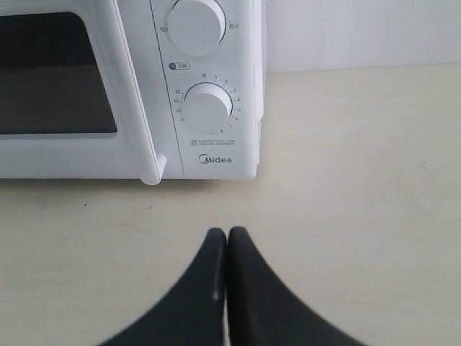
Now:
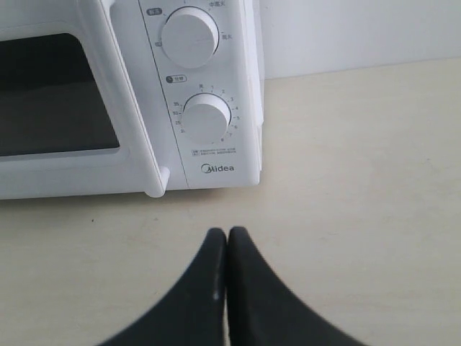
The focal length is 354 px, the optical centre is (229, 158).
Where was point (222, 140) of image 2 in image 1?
[221, 131]
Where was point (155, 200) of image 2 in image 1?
[150, 188]
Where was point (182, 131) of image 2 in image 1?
[182, 120]
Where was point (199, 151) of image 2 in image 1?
[197, 141]
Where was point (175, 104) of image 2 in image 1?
[176, 91]
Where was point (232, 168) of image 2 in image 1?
[229, 160]
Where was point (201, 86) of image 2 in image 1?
[204, 75]
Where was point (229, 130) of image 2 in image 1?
[229, 121]
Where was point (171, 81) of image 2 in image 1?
[174, 68]
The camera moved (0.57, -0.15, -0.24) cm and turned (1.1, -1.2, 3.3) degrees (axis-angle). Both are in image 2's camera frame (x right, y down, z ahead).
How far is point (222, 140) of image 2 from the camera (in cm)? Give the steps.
In image 1: (221, 131)
Lens distortion: small
With the camera's turn undone = (221, 131) rotated by (-1.1, 1.2, -3.3) degrees = (227, 138)
Parallax in x = 227 − 222 = 5 px, too small to triangulate
Depth by eye ≈ 35.5 cm
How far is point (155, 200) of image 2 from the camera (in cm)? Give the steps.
In image 1: (150, 188)
Lens distortion: small
With the camera's turn undone = (150, 188) rotated by (-1.1, 1.2, -3.3) degrees = (160, 199)
Parallax in x = 160 − 155 = 5 px, too small to triangulate
Depth by eye ≈ 42.1 cm
